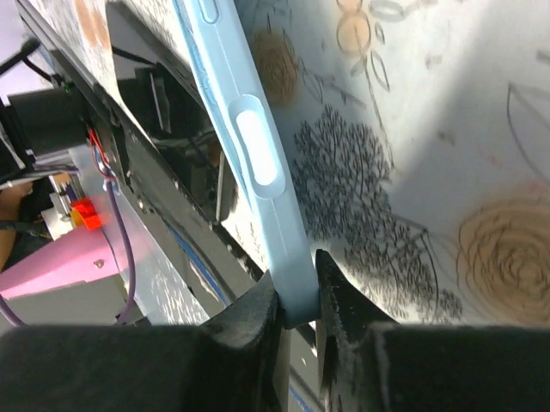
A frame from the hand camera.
Operator: How far to the side of the end effector does the light blue case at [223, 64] lie? [inches] A rough figure will do.
Robot: left by 1 inch
